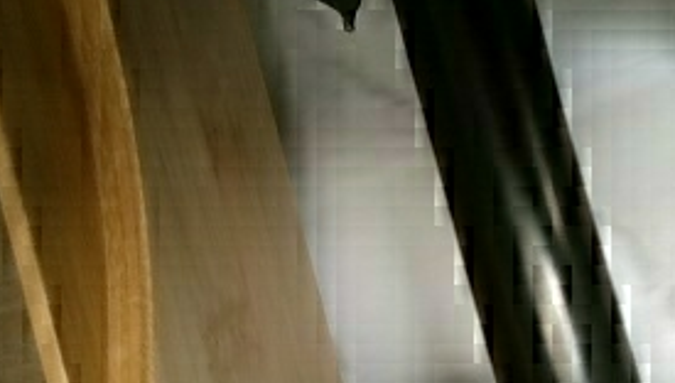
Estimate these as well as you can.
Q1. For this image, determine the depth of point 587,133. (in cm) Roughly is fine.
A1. 19

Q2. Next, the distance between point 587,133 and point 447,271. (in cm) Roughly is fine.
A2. 5

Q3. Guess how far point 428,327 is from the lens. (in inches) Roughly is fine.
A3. 8

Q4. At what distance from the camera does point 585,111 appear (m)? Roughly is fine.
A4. 0.19

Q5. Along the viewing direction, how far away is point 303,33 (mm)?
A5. 209

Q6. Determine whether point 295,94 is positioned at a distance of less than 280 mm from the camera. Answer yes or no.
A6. Yes.

